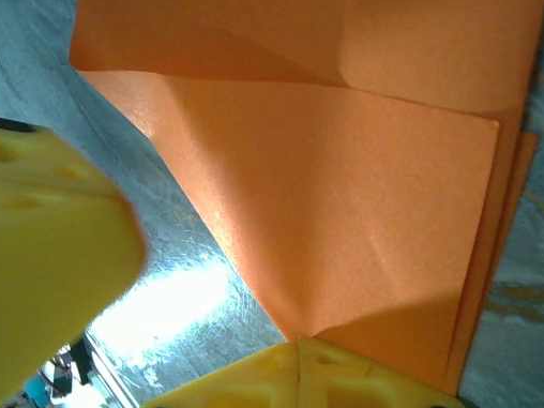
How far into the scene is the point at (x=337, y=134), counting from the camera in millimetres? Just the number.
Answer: 63
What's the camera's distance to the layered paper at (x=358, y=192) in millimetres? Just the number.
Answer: 64
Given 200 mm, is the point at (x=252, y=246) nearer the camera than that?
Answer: yes
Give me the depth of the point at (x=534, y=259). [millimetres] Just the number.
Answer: 49
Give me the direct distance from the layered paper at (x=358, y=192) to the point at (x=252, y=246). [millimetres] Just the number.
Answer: 34
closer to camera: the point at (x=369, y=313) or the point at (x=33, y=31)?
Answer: point at (x=369, y=313)
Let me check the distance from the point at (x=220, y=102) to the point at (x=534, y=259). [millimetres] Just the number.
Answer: 60
